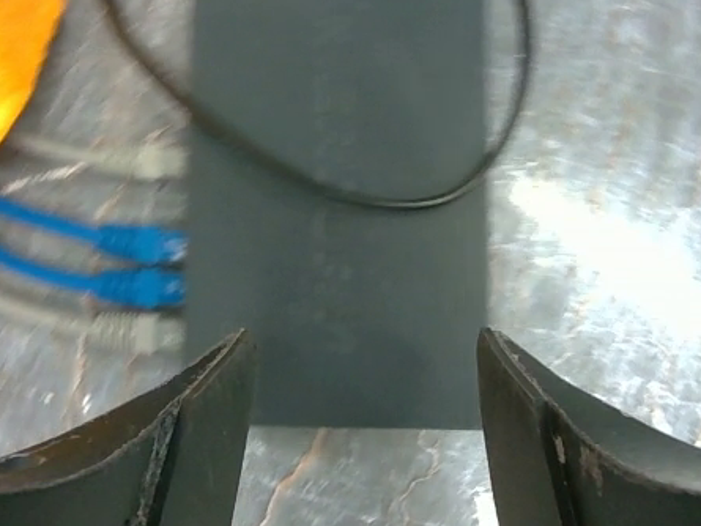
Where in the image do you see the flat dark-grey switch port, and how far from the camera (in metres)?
(333,285), 0.200 metres

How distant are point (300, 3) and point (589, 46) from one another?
0.106 metres

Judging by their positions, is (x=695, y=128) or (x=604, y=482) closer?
(x=604, y=482)

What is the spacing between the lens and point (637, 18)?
223 mm

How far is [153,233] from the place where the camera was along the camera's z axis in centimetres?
21.3

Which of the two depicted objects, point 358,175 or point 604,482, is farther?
point 358,175

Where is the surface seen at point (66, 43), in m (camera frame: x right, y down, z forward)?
(-0.108, -0.084, 0.238)

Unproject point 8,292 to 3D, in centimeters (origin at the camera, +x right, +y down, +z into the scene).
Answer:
(-12.8, 1.1, 23.4)

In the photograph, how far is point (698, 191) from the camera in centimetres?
21.8

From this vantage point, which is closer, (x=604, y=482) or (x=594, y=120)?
(x=604, y=482)

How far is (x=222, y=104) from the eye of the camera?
8.12 inches

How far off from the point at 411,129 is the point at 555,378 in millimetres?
109

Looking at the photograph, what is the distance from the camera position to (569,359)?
218 millimetres

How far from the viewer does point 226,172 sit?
20.5cm

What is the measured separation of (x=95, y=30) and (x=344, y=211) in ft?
0.409

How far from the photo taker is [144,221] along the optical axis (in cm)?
23.2

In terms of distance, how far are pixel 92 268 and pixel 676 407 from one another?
219mm

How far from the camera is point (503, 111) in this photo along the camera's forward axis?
225 millimetres
